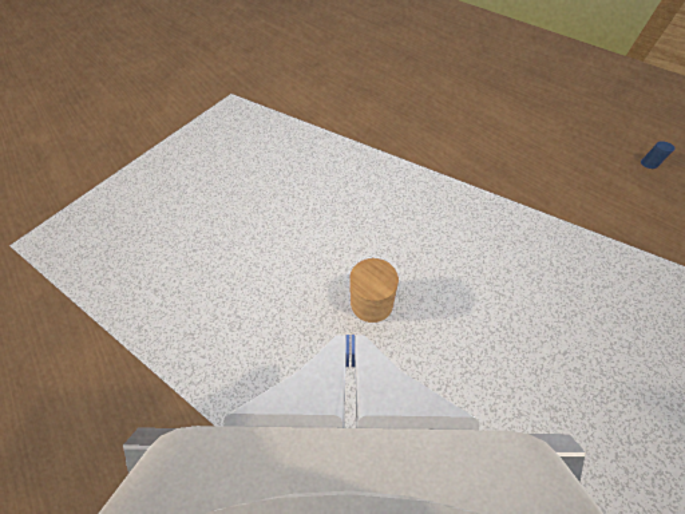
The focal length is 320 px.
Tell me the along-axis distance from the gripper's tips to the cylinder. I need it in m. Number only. 0.09
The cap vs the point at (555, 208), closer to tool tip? point at (555, 208)
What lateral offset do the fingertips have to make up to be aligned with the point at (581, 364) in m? right: 0.16
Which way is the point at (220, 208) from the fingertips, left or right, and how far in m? left: 0.13
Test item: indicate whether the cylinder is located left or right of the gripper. right
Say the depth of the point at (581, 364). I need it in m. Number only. 0.23
